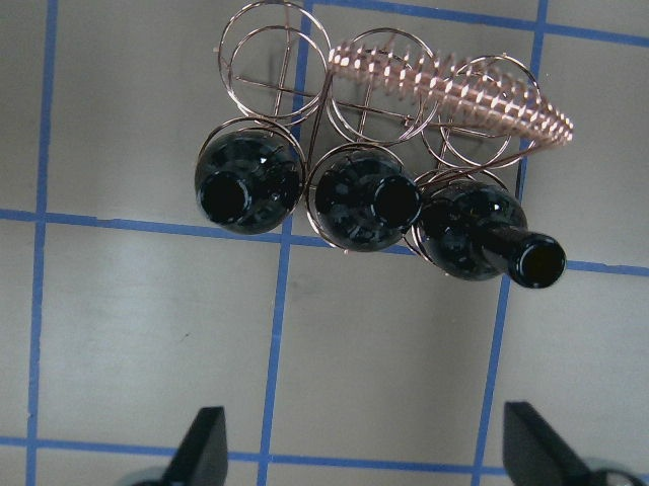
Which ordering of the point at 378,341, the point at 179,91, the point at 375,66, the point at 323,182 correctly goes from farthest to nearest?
1. the point at 378,341
2. the point at 179,91
3. the point at 323,182
4. the point at 375,66

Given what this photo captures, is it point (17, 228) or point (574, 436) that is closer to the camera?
point (17, 228)

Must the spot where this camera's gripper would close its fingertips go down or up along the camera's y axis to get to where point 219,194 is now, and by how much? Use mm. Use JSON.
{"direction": "up", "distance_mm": 82}

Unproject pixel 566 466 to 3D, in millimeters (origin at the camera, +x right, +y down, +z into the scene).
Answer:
(56, 54, 110)

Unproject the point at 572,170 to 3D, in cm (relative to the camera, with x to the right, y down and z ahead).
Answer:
(25.5, -7.3, 49.3)

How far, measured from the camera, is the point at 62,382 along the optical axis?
1.583 feet

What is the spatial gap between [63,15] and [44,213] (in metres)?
0.19

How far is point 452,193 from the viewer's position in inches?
12.99

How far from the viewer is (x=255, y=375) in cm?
49.5

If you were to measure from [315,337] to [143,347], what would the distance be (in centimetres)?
17.8

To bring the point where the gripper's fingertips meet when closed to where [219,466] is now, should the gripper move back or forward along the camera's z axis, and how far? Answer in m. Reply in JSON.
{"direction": "back", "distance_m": 0.023}

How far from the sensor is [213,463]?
0.13 meters

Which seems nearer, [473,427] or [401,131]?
[401,131]

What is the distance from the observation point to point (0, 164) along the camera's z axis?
0.45m

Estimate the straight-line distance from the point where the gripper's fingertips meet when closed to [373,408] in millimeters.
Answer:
371

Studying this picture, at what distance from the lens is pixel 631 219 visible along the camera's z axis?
1.653 feet

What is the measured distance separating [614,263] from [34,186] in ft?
1.99

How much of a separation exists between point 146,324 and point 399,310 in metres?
0.26

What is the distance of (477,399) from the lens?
0.51 m

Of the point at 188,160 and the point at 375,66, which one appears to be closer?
the point at 375,66

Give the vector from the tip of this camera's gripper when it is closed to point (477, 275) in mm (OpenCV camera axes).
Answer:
(89, -35, 159)

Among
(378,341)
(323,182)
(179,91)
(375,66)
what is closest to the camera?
(375,66)

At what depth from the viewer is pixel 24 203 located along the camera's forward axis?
460mm

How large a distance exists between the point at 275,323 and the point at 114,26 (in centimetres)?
33.1

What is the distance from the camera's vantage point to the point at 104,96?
454 millimetres

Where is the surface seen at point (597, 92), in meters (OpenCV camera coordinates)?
(0.278, -0.153, 0.485)

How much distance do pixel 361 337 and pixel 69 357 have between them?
0.30 m
